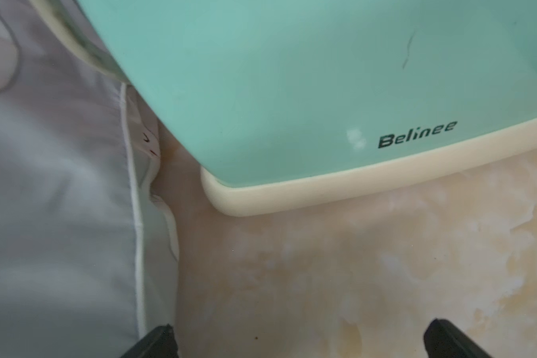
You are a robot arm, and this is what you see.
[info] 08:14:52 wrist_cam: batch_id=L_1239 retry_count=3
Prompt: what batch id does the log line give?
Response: L_1239

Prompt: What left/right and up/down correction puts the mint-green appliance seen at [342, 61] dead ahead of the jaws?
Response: 1.3 cm to the right, 8.4 cm up

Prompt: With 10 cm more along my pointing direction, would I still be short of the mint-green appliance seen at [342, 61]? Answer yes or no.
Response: no

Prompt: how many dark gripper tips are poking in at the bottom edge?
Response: two

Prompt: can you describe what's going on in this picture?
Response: a mint-green plastic item with a cream rim sits on a mottled beige and pinkish surface, next to some grey fabric on the left. two dark gripper tips show at the bottom edge, with nothing held between them.

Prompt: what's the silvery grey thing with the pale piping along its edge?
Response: some kind of fabric item

